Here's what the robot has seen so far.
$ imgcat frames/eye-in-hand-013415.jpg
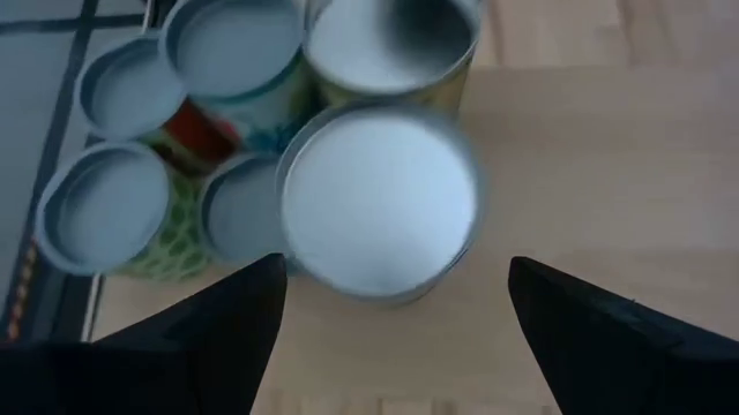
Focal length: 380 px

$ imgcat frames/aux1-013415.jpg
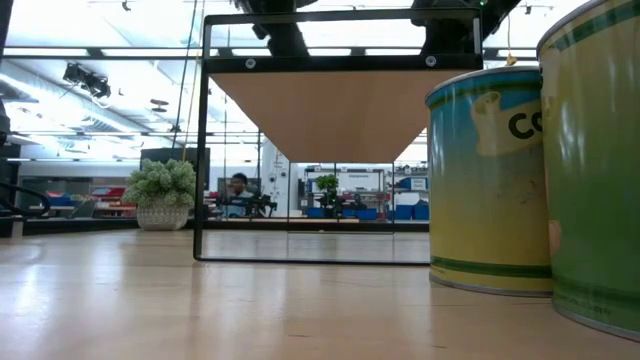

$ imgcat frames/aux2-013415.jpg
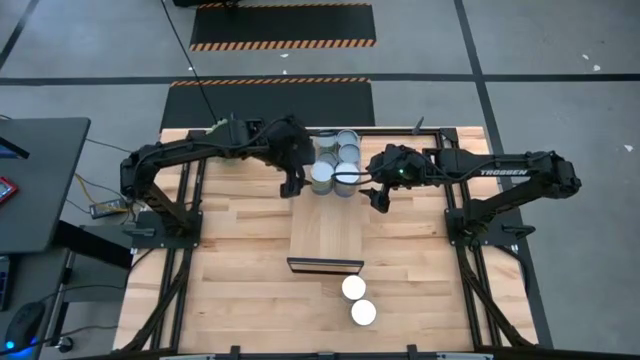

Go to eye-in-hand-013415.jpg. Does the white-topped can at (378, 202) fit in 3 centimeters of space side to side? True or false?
false
